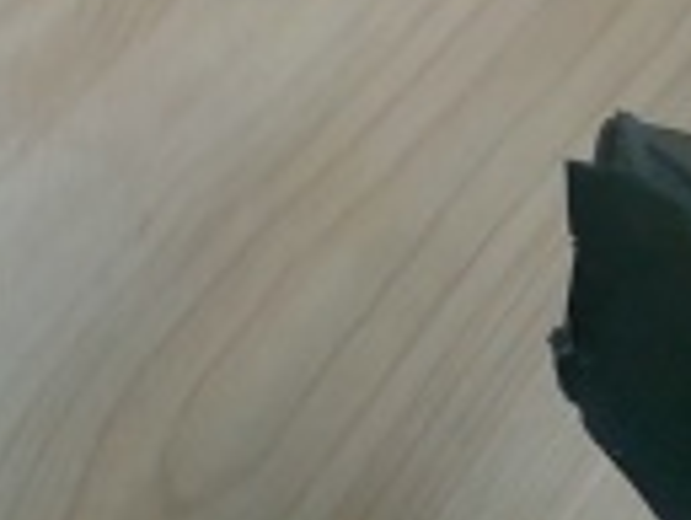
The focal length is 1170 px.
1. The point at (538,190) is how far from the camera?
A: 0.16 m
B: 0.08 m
A
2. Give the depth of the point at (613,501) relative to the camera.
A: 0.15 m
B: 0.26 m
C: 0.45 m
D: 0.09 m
A
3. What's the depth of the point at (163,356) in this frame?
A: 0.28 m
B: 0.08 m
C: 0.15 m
C
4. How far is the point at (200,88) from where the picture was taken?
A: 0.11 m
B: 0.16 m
B
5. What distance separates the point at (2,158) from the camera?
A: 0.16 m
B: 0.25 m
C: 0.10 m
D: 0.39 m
A
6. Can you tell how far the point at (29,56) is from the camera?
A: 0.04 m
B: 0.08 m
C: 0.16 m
C
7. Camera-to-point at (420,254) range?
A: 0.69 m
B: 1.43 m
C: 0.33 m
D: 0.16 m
D
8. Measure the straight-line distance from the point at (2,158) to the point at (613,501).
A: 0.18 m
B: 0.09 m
B
